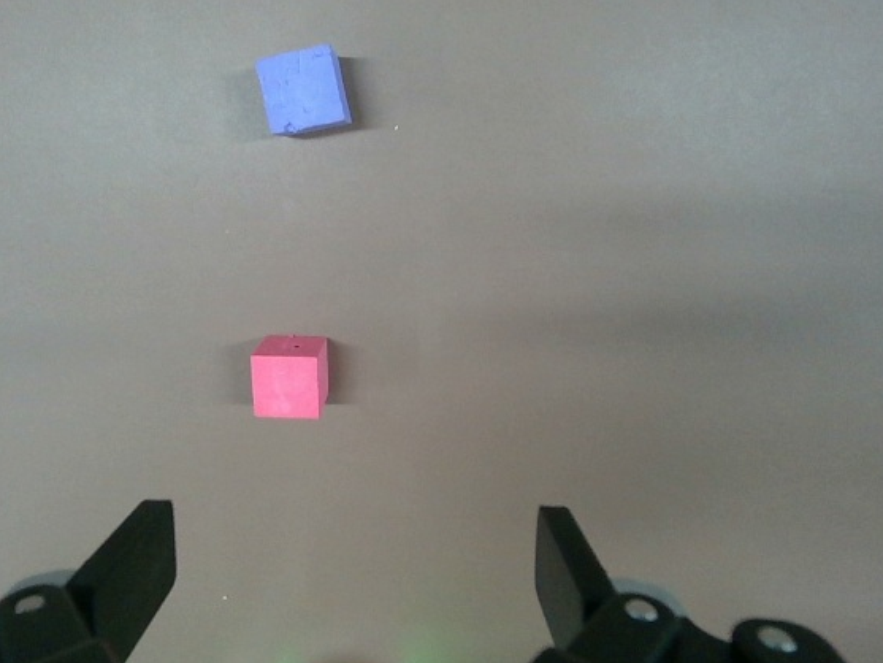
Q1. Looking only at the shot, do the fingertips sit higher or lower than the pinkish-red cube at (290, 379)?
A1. The fingertips are lower in the shot.

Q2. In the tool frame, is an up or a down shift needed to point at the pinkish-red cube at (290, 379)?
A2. Go down.

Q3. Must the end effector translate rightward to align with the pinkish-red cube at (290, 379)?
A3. No

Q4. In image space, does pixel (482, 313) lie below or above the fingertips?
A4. Pixel (482, 313) appears above the fingertips in the frame.

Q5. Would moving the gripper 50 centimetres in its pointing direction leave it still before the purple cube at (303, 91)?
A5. No

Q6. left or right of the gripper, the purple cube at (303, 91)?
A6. Going by the photo, left.

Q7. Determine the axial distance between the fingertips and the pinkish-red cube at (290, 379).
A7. That'd be 382 millimetres.

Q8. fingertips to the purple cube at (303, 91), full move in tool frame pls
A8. Go 63 millimetres to the left, 206 millimetres up and 344 millimetres forward.

